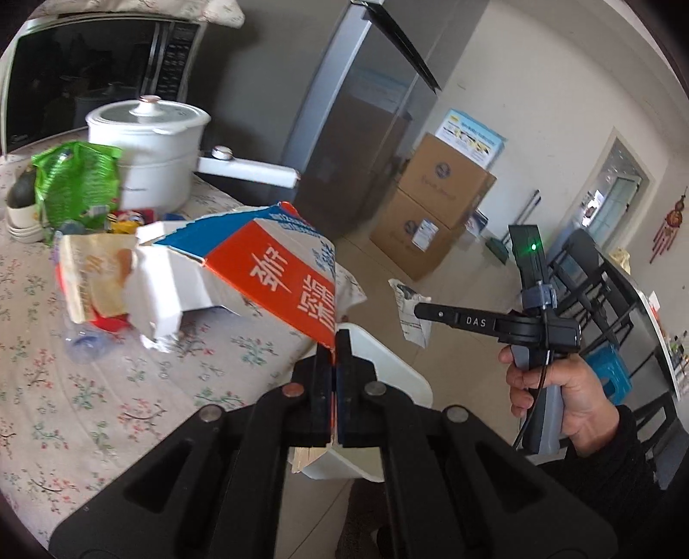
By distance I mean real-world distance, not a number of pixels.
The vector from the point at [319, 370] to the point at [113, 195] has a length of 405 millimeters.
The depth offset of the point at [216, 282] relative to the point at [537, 406] is 140 millimeters.
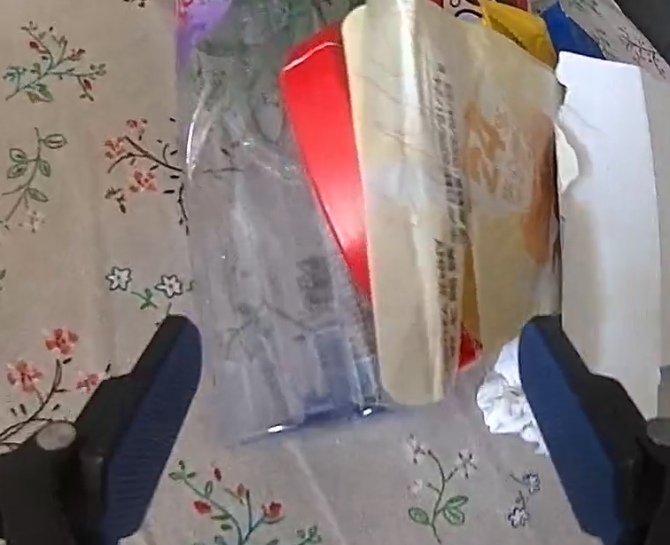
The vector from the point at [592, 396] to the point at [318, 59] has a length of 92 millimeters.
The depth offset of the point at [97, 284] relative to the point at [318, 59] is 57 millimeters.
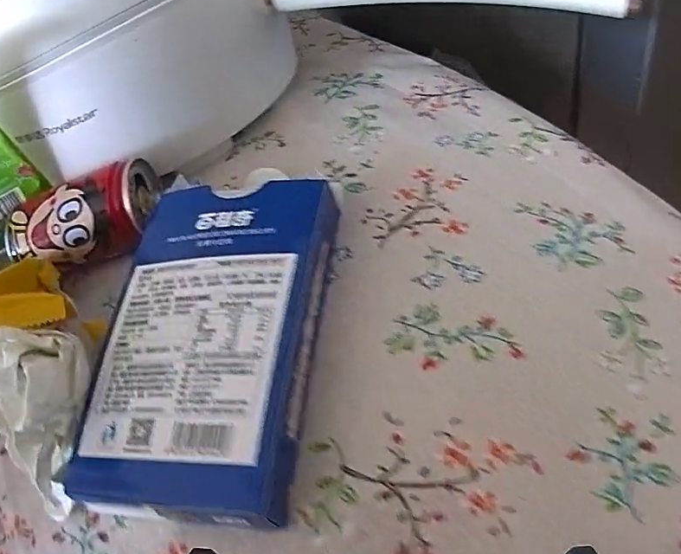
The vector from the point at [412, 94] to the point at [48, 531] has a length of 319 millimeters.
The depth offset of the point at [462, 138] relative to the point at [466, 492] is 126 millimeters.
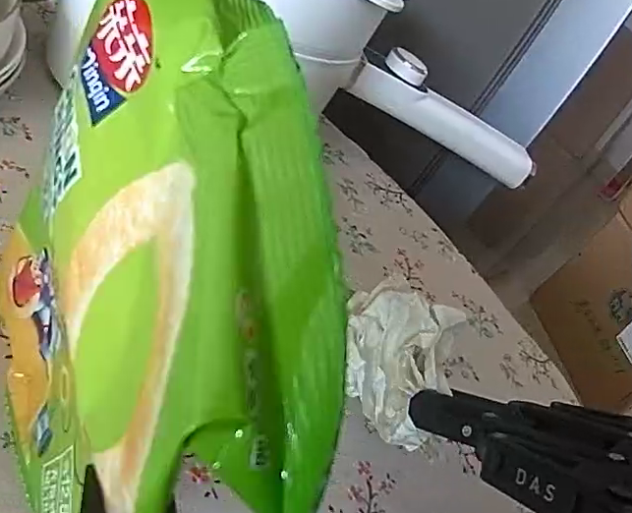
The vector from the point at [198, 330] to the point at [297, 435] has a length of 21 millimeters.
The depth offset of the point at [460, 292] relative to the point at [315, 376] is 421 millimeters.
